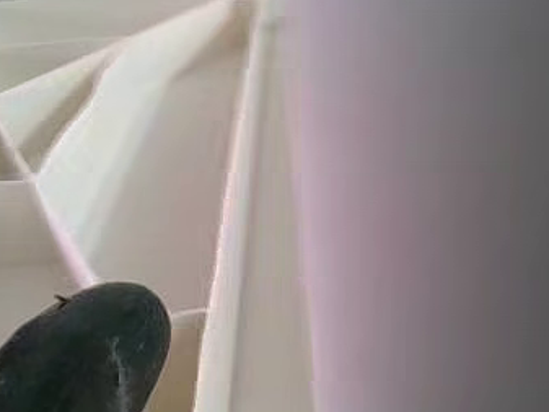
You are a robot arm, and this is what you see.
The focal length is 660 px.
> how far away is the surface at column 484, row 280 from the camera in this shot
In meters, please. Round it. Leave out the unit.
0.05
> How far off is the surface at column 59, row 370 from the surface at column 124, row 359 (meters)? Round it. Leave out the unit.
0.01
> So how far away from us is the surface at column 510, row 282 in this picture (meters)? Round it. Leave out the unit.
0.05
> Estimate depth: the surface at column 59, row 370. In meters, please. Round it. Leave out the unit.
0.07
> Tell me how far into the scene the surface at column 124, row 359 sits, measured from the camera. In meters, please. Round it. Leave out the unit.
0.08
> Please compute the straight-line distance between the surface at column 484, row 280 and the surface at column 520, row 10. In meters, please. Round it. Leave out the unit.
0.02
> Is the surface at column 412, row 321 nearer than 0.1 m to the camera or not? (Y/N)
Y
